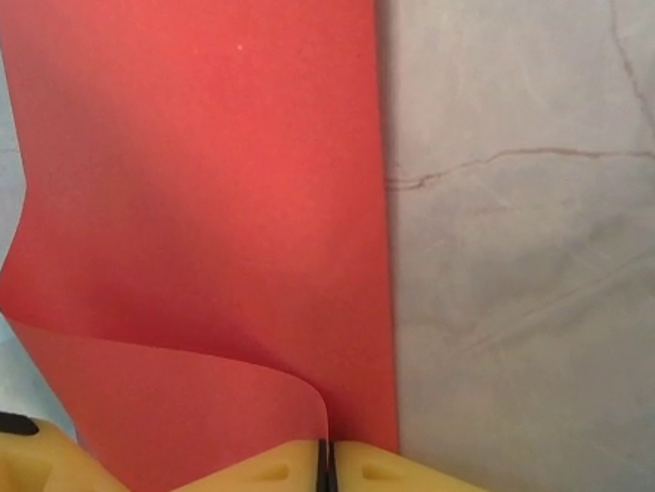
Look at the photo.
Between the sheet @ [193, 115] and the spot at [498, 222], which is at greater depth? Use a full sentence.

Of the sheet @ [193, 115] and the spot at [498, 222], the one sitting further away is the sheet @ [193, 115].

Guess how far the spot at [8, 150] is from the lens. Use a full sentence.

The spot at [8, 150] lies at roughly 5.2 inches from the camera.

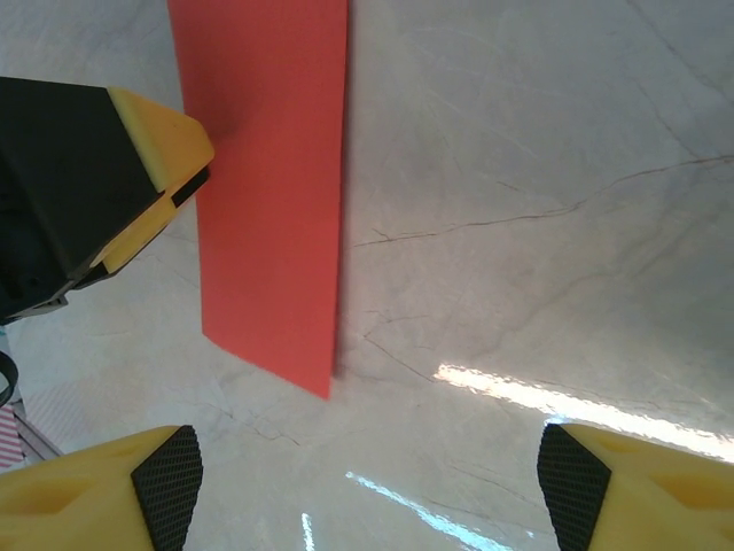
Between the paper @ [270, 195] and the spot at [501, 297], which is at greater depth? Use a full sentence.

Of the paper @ [270, 195] and the spot at [501, 297], the one sitting further away is the paper @ [270, 195].

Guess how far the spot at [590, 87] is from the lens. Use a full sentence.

The spot at [590, 87] lies at roughly 4.2 inches from the camera.

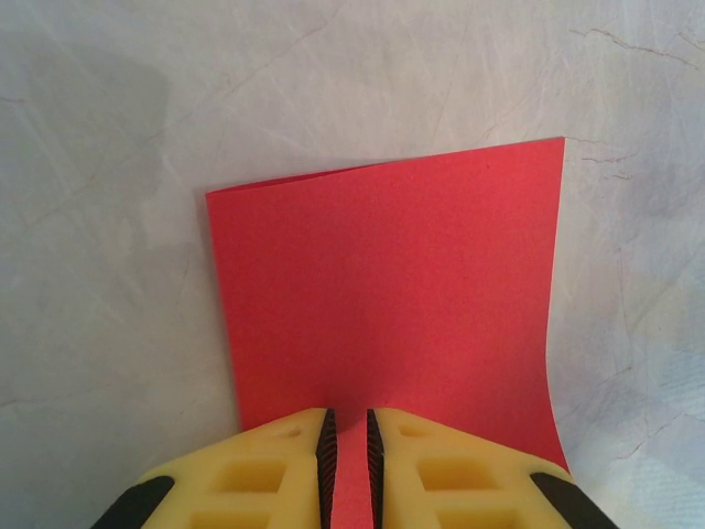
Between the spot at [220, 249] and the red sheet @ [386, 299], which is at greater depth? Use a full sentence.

Of the spot at [220, 249] and the red sheet @ [386, 299], the one sitting further away is the red sheet @ [386, 299].

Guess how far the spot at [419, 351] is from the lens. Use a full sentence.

The spot at [419, 351] lies at roughly 3.9 inches from the camera.

